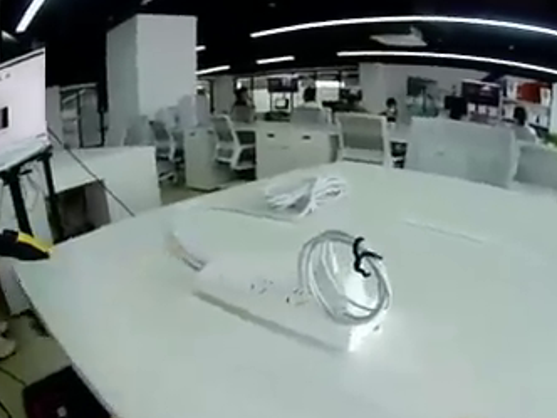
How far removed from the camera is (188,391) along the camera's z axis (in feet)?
0.803

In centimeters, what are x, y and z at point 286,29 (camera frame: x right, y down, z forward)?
(9.5, -285.2, 507.7)

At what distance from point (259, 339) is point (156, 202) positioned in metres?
2.182

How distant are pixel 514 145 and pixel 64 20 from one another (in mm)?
5566

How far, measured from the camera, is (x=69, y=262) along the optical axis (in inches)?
19.78

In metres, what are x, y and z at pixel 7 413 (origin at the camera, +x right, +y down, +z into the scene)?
(-1.046, 0.696, 0.872)

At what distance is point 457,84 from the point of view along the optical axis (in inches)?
189.60

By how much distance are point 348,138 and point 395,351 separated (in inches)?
106.32

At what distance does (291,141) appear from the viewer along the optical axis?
315.3 cm

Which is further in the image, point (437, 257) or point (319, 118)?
point (319, 118)

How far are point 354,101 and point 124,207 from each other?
13.848 feet

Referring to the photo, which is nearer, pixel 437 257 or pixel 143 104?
pixel 437 257

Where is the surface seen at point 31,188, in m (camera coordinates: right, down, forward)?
(-1.360, -0.181, 1.621)

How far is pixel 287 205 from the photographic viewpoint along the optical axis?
0.726 m

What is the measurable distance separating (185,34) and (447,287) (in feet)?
18.147

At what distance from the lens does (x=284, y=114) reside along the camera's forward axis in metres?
5.160

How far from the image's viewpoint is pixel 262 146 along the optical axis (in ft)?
10.994

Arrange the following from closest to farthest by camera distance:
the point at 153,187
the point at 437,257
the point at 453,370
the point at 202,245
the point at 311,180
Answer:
the point at 453,370
the point at 437,257
the point at 202,245
the point at 311,180
the point at 153,187

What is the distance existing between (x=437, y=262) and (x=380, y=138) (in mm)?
2329

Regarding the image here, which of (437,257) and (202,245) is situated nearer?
(437,257)

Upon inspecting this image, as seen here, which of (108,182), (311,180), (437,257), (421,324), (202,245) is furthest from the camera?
(108,182)

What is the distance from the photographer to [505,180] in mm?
1164

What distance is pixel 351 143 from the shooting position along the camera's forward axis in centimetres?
284.1
